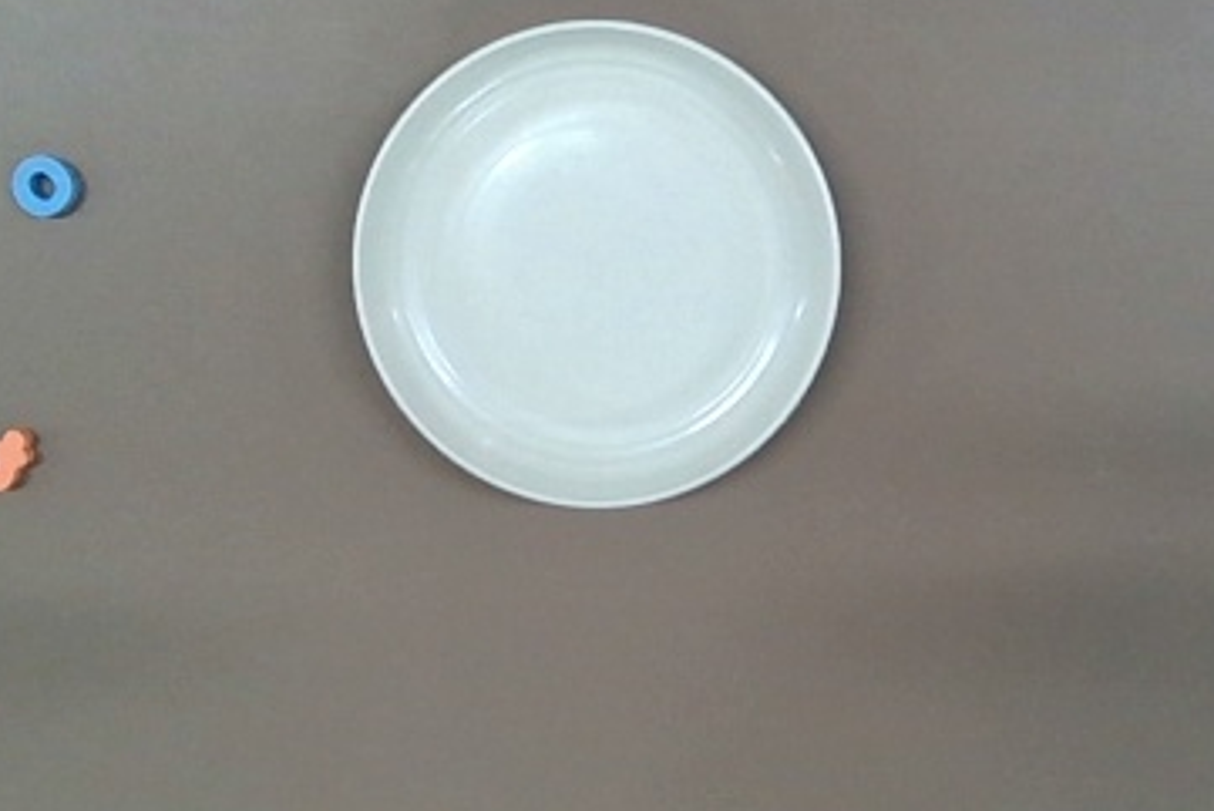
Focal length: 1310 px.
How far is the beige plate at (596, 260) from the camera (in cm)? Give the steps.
True size ≈ 20.0 cm
Edges: (351, 265), (842, 265)
Apparent size = 842 - 351 = 491 px
Distance from the camera = focal length × true size / apparent size = 1310 × 20.0 / 491 = 53.4 cm
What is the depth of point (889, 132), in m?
0.544
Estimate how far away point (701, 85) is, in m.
0.527
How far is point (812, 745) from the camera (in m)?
0.591
